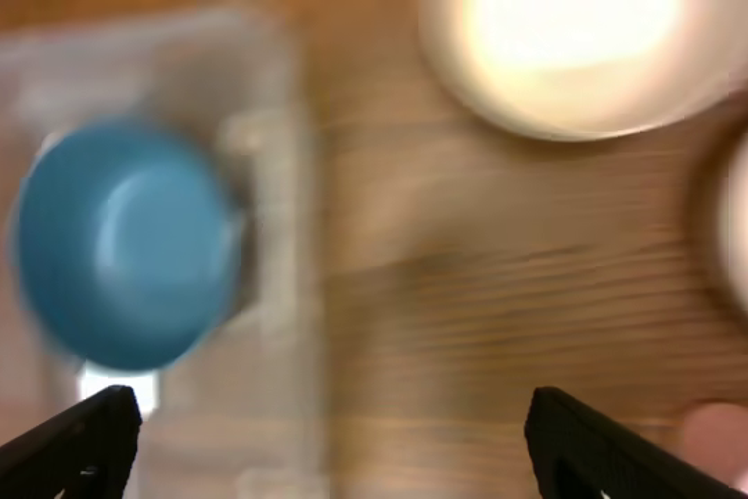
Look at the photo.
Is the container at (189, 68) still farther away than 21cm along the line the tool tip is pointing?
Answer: Yes
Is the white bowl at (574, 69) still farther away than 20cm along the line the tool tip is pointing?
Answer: Yes
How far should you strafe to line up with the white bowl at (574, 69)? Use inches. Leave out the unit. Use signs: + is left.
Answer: -6.4
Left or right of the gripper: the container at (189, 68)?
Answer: left
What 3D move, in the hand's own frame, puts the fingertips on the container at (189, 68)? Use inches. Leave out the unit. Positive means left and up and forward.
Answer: [4.4, 2.1, 12.2]
